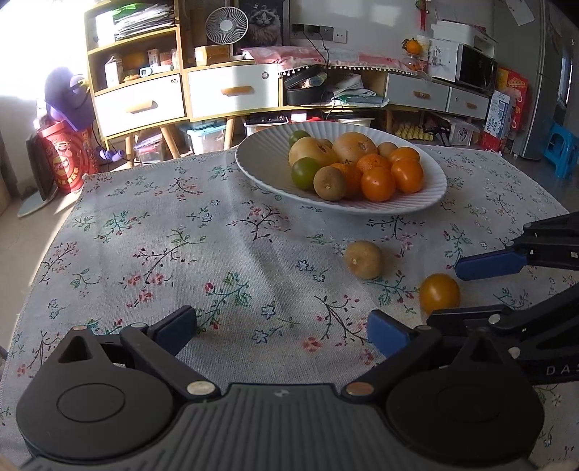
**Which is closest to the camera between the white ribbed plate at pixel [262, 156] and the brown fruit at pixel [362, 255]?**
The brown fruit

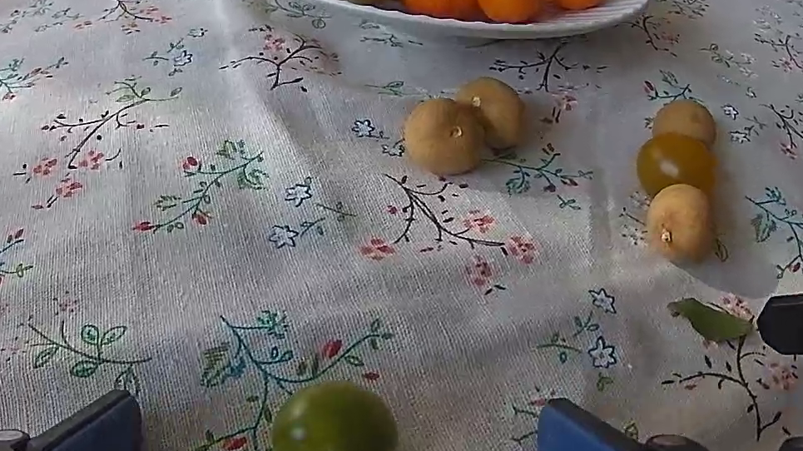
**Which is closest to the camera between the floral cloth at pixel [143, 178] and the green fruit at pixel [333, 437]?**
The green fruit

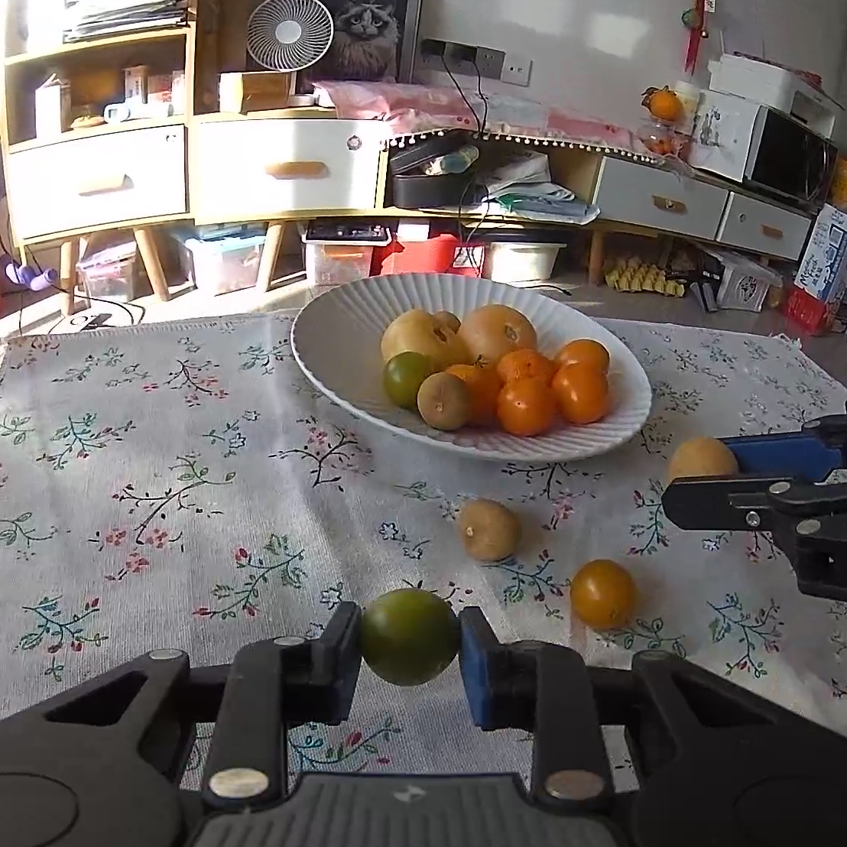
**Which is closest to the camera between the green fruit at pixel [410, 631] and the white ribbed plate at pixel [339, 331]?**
The green fruit

